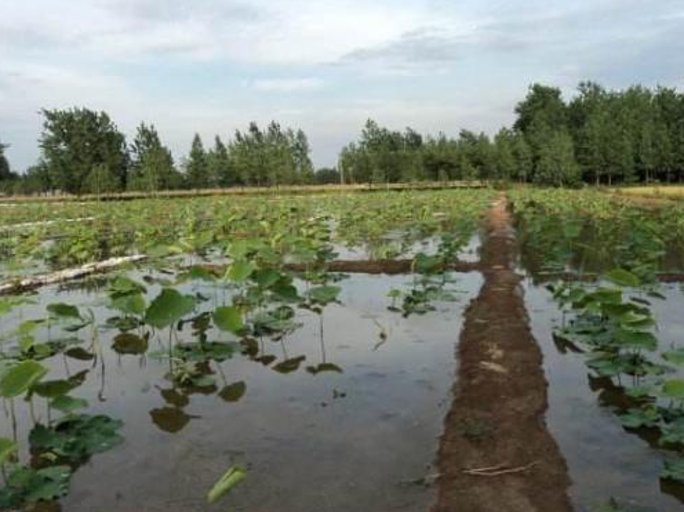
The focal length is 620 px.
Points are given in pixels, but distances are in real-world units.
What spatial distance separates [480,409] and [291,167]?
193 feet

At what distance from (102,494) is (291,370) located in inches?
113

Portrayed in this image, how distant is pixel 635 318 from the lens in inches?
236

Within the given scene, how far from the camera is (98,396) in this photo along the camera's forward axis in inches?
242

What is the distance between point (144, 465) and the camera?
15.3 feet

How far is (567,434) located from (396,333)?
342cm

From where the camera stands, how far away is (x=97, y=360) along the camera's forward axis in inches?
286

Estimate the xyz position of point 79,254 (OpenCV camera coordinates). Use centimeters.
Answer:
(-634, -3, 1483)

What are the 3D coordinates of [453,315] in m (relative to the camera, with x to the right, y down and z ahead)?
(1.62, 0.87, 9.11)

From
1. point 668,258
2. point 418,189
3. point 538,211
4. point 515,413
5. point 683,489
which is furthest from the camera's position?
point 418,189

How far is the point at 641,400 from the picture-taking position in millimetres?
5695

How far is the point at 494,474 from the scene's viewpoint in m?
4.23

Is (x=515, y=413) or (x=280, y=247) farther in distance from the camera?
(x=280, y=247)

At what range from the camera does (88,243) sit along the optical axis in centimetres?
1659

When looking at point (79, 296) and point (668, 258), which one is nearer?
point (79, 296)

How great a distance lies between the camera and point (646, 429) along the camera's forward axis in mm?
5089

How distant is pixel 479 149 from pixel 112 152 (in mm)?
38488

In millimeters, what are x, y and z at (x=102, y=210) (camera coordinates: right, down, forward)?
(-13827, -2629, 35569)

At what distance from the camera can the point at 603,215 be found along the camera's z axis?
25.3 metres

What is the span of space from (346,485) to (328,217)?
22655 mm

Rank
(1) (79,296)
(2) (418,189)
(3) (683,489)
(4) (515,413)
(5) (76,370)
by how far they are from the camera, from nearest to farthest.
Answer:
(3) (683,489) < (4) (515,413) < (5) (76,370) < (1) (79,296) < (2) (418,189)

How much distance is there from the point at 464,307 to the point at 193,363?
439 centimetres

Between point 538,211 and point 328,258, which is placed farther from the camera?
point 538,211
